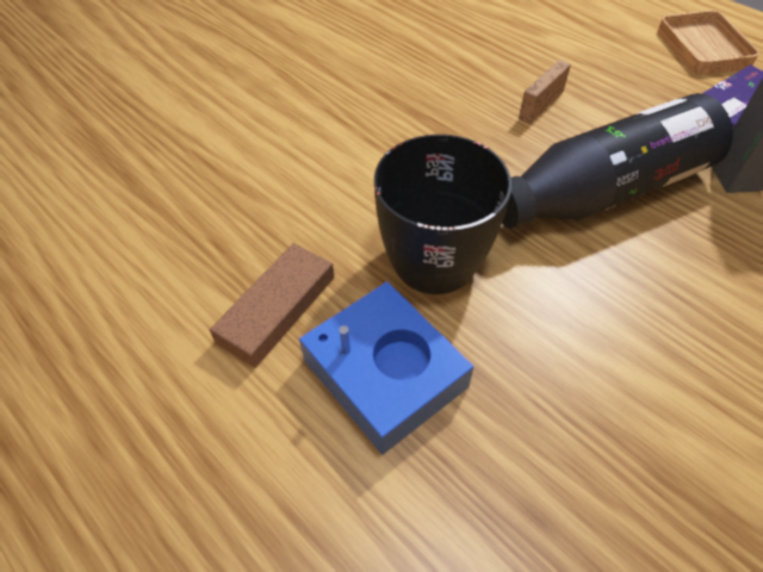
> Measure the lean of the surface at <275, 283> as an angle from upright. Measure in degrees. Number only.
90
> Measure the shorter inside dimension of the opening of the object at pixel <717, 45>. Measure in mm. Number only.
52
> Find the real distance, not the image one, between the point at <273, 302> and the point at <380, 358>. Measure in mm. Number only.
70
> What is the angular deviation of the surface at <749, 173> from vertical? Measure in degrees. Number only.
0
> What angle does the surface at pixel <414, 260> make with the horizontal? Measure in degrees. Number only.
83
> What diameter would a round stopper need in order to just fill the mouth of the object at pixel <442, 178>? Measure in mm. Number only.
71
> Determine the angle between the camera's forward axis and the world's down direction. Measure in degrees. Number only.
37
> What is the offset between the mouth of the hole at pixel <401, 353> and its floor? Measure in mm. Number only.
13
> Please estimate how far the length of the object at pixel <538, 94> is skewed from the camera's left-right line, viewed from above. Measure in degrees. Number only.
50
